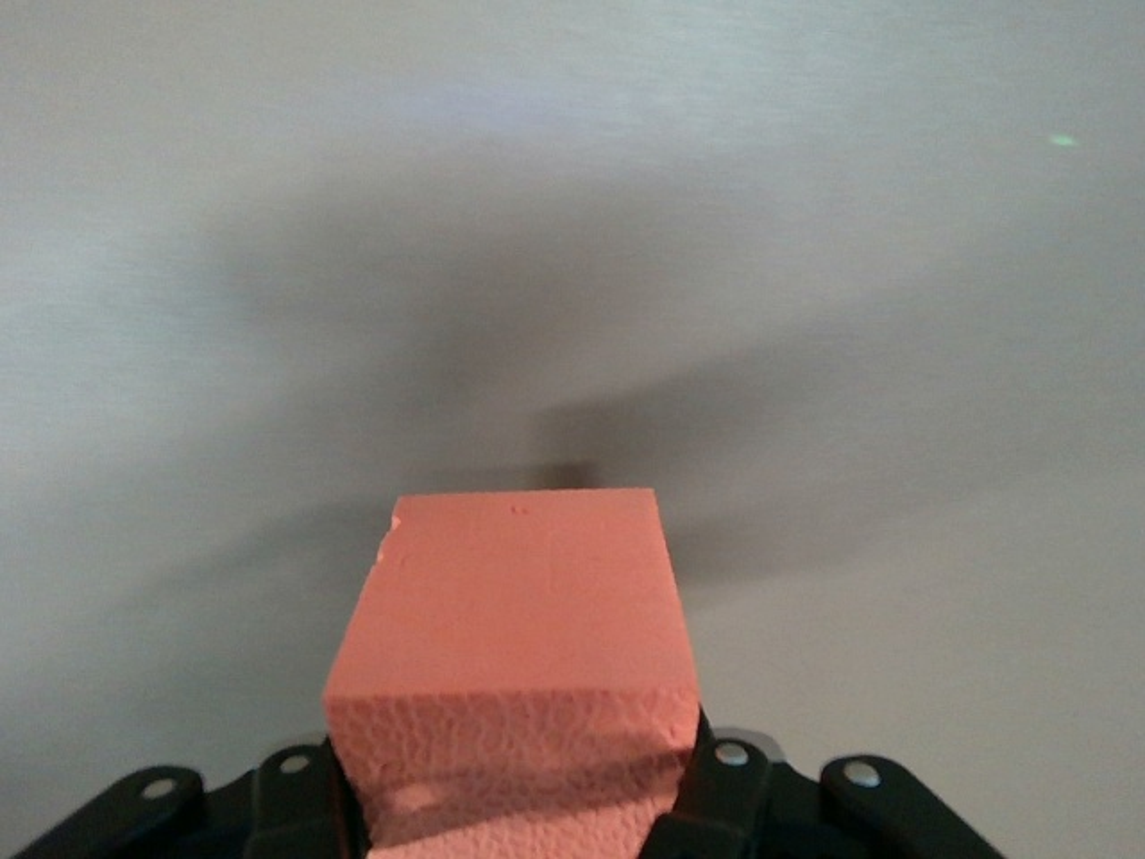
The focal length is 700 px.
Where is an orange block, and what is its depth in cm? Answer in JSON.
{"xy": [510, 698], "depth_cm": 10.8}
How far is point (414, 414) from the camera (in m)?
0.20
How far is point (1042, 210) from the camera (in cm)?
17.4
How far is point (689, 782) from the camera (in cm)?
10.7
